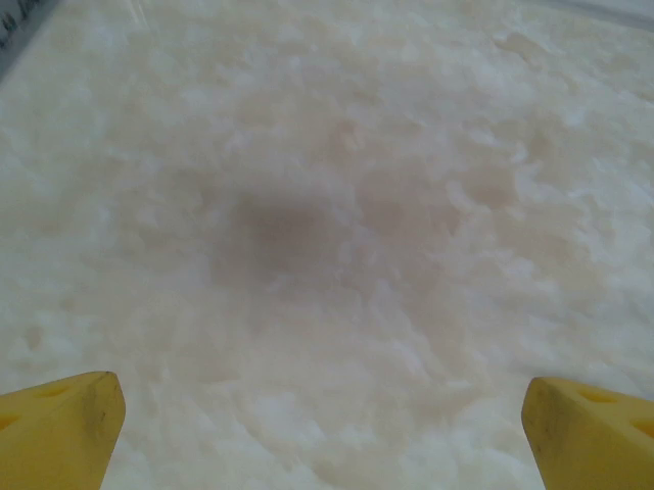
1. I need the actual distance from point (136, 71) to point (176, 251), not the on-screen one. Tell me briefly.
Straight line: 15.2 centimetres.
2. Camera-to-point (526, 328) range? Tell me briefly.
It's roughly 24.1 centimetres from the lens.
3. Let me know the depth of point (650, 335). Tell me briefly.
Its depth is about 24.4 centimetres.
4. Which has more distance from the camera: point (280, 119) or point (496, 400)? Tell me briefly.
Looks like point (280, 119).
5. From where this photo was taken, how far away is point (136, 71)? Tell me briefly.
Looks like 29.7 centimetres.
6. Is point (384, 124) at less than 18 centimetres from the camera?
nope
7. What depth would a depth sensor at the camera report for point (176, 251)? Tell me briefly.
It's about 24.5 centimetres away.
